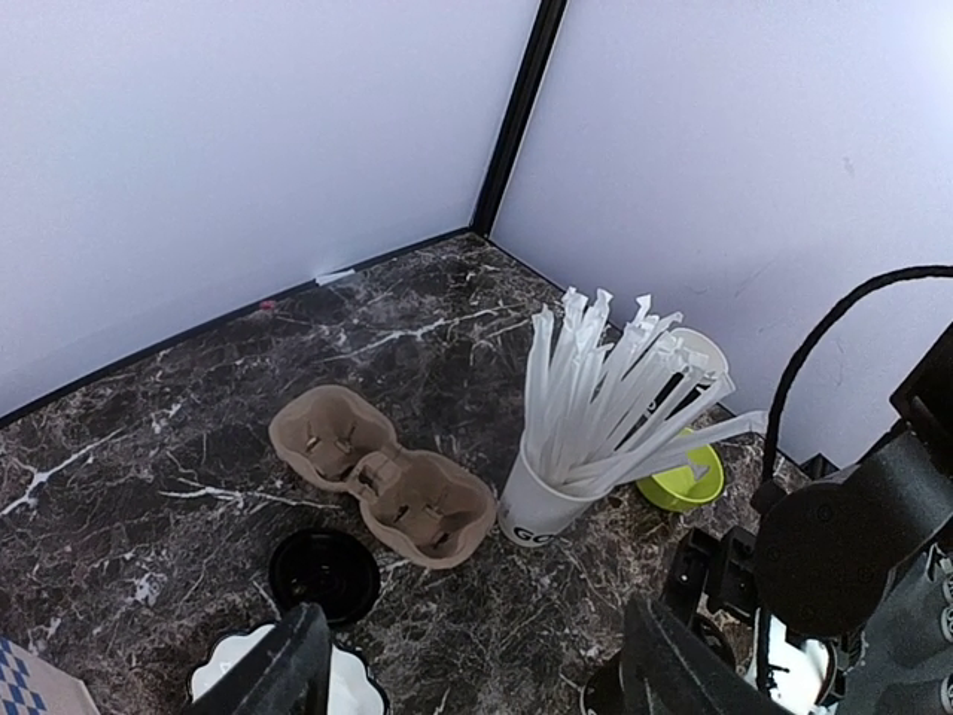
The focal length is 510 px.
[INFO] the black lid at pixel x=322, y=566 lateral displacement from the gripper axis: 12.0 cm left
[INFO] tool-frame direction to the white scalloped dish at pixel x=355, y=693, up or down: down
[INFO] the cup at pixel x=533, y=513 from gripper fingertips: 33.4 cm
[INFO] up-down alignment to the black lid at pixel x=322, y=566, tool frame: 22.5 cm down
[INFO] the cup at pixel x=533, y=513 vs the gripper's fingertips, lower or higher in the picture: higher
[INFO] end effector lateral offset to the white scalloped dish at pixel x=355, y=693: 8.0 cm left
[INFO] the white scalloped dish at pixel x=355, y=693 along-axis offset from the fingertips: 11.7 cm
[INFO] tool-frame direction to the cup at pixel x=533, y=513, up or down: down
